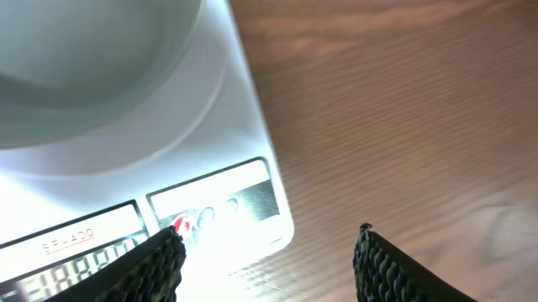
the white scale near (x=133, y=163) forward separation from fingertips along the gripper's axis - 0.04m
in-plane offset from the gripper axis to the white scale - 0.06m left and 0.01m up
